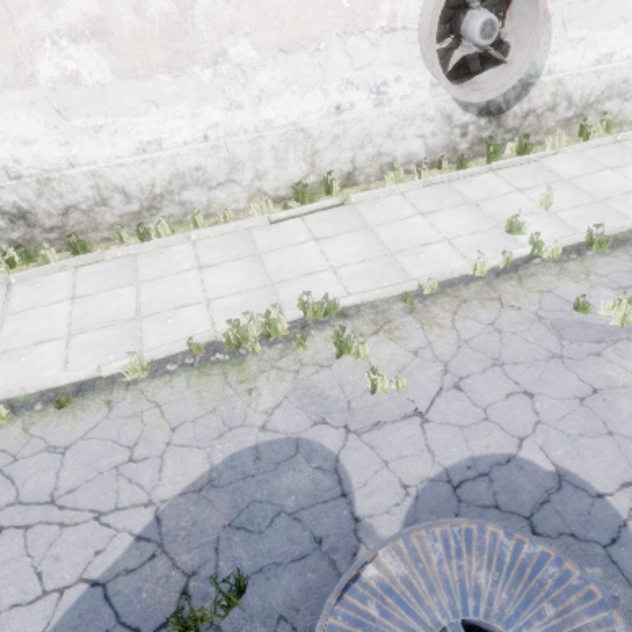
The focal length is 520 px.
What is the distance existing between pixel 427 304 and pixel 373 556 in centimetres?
437

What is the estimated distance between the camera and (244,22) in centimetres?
877

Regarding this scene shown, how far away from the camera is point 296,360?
6803mm

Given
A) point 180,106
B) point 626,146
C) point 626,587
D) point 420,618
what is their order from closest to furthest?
point 420,618, point 626,587, point 180,106, point 626,146

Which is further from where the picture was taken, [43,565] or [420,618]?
[43,565]

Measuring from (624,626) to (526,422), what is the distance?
2.64 metres

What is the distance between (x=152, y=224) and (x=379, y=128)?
4.61 m

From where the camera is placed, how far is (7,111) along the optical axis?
8638mm

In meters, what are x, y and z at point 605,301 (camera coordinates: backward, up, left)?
(-6.86, 0.19, -3.96)

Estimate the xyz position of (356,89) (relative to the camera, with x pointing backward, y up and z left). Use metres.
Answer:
(-9.75, 3.99, -0.78)

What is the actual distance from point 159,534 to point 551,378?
4.62 meters

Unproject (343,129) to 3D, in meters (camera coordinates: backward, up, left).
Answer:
(-10.08, 3.40, -0.57)

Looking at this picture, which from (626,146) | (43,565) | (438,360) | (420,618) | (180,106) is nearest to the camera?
(420,618)

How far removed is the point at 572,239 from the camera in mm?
8075

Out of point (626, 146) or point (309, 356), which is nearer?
point (309, 356)

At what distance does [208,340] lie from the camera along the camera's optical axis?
7.35 meters

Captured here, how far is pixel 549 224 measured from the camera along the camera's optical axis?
8.62 m

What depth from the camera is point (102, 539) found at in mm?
5082

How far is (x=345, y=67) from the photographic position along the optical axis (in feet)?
31.2

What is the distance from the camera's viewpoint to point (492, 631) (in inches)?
126

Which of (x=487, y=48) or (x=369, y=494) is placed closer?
(x=369, y=494)

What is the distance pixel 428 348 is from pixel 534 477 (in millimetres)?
2238

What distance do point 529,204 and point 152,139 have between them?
6573 millimetres
